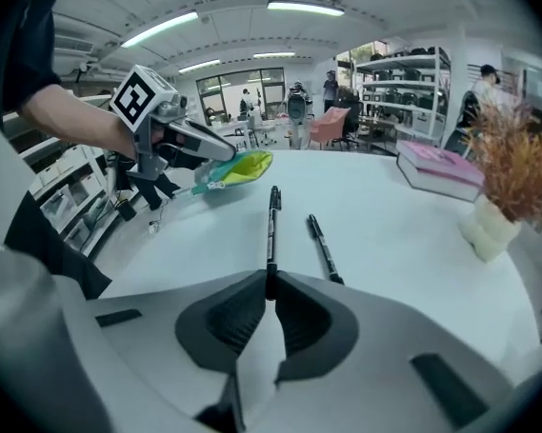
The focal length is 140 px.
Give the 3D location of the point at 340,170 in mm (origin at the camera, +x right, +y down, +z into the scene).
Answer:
(186, -120, 351)

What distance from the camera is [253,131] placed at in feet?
10.579

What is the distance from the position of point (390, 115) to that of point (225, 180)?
403.8 centimetres

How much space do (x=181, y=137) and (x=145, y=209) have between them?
283 millimetres

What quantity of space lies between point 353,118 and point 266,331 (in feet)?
11.033

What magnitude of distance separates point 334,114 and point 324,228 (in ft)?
9.928

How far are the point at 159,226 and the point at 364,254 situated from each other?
365mm

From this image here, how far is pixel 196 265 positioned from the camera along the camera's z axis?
0.608 ft

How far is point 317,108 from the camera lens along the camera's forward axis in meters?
4.053

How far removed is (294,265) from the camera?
0.570ft

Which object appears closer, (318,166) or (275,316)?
(275,316)

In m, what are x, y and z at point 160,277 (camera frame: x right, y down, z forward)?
(-0.157, 0.090, 0.172)

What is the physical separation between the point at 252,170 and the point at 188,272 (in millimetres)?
194

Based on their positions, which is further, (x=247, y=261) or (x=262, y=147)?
(x=262, y=147)

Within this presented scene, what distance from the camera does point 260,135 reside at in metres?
3.692

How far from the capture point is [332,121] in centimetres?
213.7

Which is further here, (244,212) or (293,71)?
(293,71)

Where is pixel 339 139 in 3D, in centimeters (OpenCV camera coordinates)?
(142.3, -157.3, 256.8)

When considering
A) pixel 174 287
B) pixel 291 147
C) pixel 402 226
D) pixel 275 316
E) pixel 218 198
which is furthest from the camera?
pixel 291 147

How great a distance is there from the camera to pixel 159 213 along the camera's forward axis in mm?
298

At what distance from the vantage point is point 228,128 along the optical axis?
149.9 centimetres

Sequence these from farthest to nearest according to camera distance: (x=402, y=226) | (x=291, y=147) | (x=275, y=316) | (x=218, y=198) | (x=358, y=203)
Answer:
(x=291, y=147) > (x=218, y=198) > (x=358, y=203) > (x=402, y=226) > (x=275, y=316)

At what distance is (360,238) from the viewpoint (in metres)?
0.190
